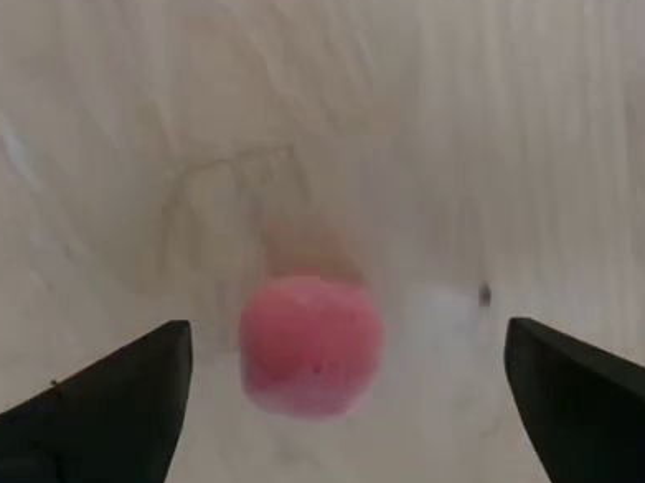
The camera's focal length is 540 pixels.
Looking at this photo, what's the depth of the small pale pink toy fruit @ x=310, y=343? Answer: Somewhere near 4.4 in.
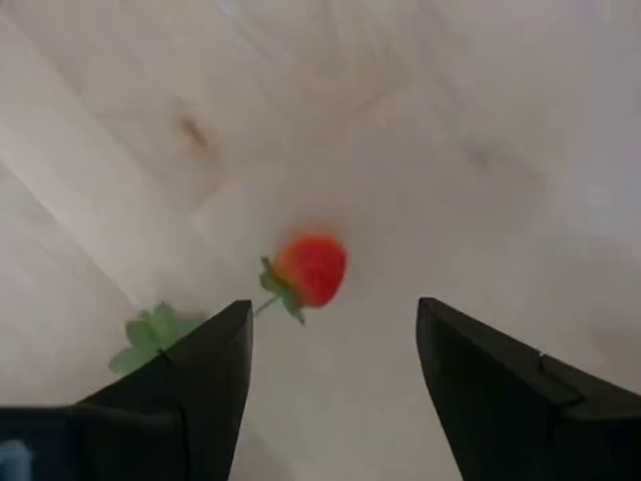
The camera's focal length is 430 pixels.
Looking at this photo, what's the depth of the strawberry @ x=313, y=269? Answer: Somewhere near 6.3 in.
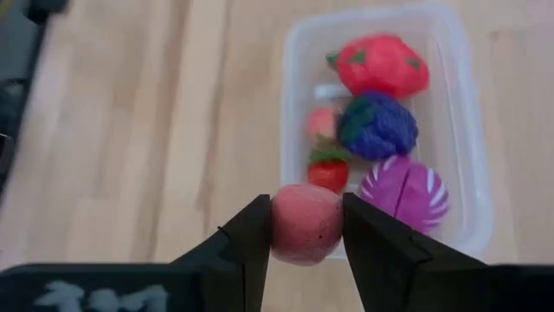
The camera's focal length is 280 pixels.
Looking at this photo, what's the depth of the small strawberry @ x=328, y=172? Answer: Somewhere near 7.9 in.
